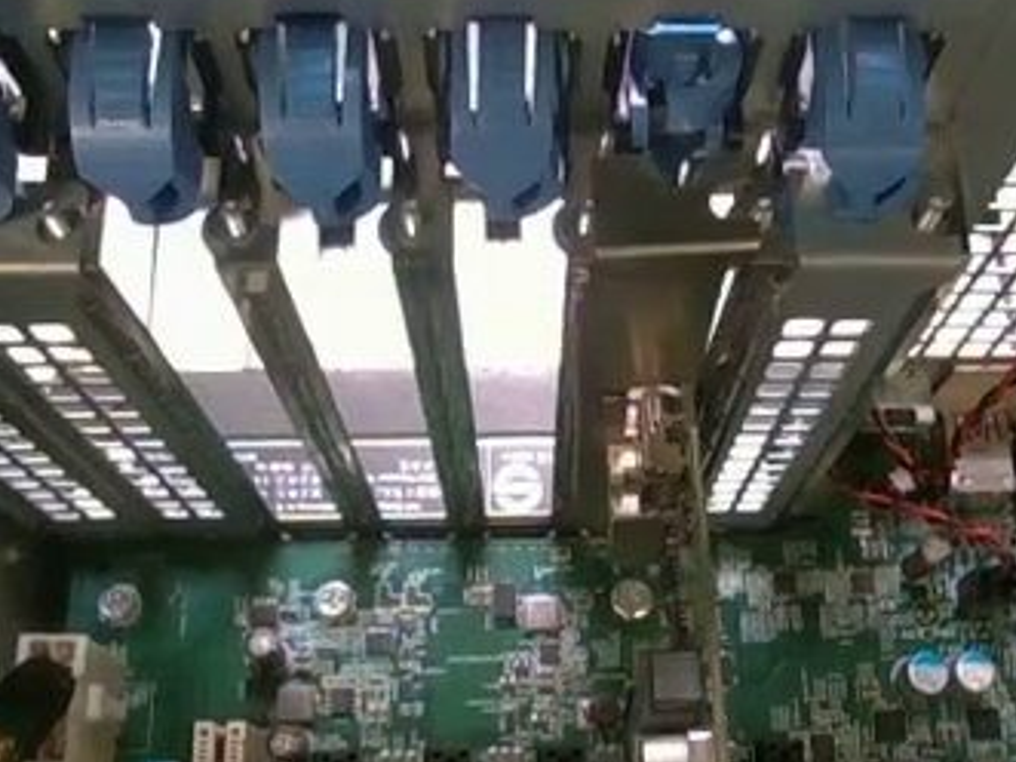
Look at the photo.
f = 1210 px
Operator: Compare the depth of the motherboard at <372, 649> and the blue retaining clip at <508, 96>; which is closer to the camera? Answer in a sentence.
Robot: Of the two, the motherboard at <372, 649> and the blue retaining clip at <508, 96>, the one nearest the camera is the blue retaining clip.
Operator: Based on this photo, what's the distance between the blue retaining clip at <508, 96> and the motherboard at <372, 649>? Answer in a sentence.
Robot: From the blue retaining clip at <508, 96> to the motherboard at <372, 649> it is 133 mm.
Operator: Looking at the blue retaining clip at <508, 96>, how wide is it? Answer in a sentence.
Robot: The span of the blue retaining clip at <508, 96> from edge to edge is 12 mm.
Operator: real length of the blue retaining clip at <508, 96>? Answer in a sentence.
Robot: At full length, the blue retaining clip at <508, 96> measures close to 24 mm.
